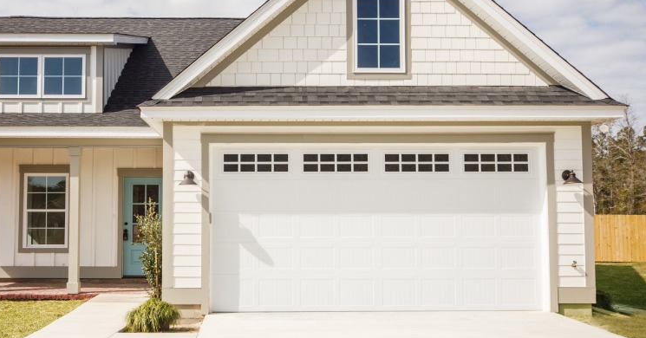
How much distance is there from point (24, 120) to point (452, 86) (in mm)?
7827

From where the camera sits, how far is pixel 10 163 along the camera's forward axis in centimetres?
1272

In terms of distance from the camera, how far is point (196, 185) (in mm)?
8895

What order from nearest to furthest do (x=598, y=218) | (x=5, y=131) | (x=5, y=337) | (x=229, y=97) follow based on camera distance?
(x=5, y=337) → (x=229, y=97) → (x=5, y=131) → (x=598, y=218)

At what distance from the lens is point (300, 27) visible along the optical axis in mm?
9551

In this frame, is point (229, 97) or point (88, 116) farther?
point (88, 116)

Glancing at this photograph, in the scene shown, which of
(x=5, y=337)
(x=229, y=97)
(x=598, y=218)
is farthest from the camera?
(x=598, y=218)

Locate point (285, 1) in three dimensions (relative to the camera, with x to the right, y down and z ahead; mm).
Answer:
(-582, -2570, 9320)

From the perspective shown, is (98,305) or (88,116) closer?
(98,305)

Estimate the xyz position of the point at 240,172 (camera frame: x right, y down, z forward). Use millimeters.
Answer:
(-1256, 43, 9158)

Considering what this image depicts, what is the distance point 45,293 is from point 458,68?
27.3ft

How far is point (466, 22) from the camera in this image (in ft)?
32.5

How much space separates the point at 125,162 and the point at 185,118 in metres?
4.93

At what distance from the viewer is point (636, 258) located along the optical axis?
22123 millimetres

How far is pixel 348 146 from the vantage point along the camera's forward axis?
30.7 feet

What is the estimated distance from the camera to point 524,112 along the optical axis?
9109 millimetres

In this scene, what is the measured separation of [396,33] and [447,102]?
1.61 metres

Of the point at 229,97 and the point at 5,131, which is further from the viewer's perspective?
the point at 5,131

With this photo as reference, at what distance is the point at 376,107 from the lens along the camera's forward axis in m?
8.84

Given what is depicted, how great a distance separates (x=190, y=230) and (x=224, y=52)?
2.75 m

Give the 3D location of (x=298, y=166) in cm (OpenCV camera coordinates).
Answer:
(-38, -4, 929)

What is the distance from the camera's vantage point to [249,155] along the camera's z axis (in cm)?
923

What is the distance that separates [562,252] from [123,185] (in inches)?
341
